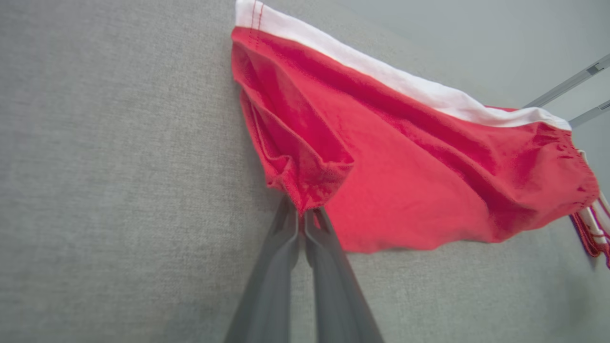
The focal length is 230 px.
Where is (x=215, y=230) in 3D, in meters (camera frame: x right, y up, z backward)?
(-0.041, -0.030, -0.110)

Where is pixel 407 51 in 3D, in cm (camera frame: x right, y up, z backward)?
(13.8, 15.1, -30.6)

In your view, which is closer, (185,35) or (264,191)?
(264,191)

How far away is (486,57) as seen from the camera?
680 millimetres

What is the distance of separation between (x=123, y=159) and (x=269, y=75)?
0.287 ft

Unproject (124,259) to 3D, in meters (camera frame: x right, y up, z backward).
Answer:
(-0.072, -0.038, -0.092)

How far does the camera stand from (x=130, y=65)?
0.128 meters

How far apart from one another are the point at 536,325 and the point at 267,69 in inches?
11.65

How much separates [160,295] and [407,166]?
0.151 metres

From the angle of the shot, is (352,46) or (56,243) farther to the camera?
(352,46)

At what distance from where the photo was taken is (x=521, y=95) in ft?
2.685

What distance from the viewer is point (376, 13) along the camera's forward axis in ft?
1.849

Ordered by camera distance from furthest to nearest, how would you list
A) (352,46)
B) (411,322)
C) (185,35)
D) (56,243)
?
(352,46)
(185,35)
(411,322)
(56,243)

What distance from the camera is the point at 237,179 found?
4.87 inches

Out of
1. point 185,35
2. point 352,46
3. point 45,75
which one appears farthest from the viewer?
point 352,46

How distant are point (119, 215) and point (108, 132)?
0.135 feet

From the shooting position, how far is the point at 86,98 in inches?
4.37

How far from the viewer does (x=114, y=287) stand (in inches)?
3.44

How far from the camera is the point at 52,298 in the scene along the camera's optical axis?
79 mm

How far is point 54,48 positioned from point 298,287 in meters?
0.177

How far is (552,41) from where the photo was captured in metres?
0.628

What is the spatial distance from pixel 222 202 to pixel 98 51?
0.361ft

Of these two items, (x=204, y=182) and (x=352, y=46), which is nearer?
(x=204, y=182)
